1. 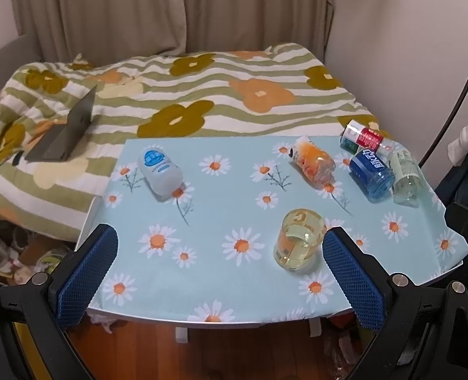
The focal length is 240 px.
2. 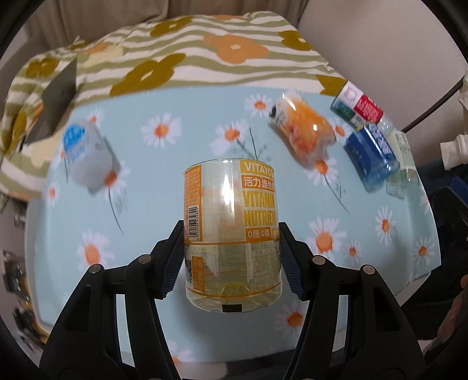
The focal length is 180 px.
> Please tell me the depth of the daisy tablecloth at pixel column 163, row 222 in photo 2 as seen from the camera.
~186 mm.
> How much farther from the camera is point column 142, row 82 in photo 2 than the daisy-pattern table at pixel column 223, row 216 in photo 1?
103 mm.
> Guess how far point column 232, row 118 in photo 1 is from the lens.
~865 mm.
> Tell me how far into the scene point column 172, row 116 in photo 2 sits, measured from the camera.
~243 mm.
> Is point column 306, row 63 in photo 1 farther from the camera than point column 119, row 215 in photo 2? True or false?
True.
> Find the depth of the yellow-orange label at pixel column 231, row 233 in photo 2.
~83 mm.
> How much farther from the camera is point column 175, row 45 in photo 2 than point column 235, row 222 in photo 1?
184 mm.
